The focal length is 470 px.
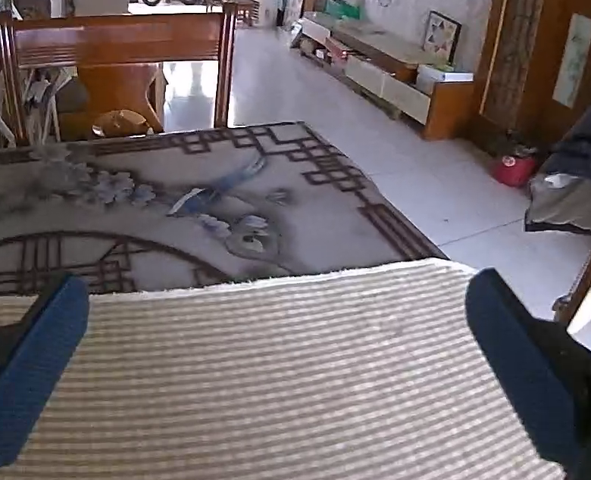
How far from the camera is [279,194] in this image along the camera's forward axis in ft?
2.082

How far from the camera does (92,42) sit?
0.655m

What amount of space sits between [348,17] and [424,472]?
3886 mm

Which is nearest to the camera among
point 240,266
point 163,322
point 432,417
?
point 432,417

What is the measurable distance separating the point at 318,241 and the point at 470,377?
0.796 feet

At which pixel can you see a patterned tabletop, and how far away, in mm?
(146, 213), 563 mm

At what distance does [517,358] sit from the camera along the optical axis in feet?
0.297

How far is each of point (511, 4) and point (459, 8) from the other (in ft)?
1.627

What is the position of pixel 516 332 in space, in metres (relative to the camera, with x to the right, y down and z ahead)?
(0.047, 0.022, 0.092)

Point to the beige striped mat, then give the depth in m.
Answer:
[252, 425], 0.352 m

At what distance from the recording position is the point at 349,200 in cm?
64.2

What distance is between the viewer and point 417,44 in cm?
306.8

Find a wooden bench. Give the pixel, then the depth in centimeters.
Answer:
(123, 54), 69.0 centimeters

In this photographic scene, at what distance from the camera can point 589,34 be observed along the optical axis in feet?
6.051

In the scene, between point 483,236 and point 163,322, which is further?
point 483,236

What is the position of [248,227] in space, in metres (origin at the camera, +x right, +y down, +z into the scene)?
(-0.057, -0.015, 0.567)

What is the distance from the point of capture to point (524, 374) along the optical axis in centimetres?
8.7

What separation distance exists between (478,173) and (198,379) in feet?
7.690

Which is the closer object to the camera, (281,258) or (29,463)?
(29,463)

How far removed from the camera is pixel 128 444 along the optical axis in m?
0.319
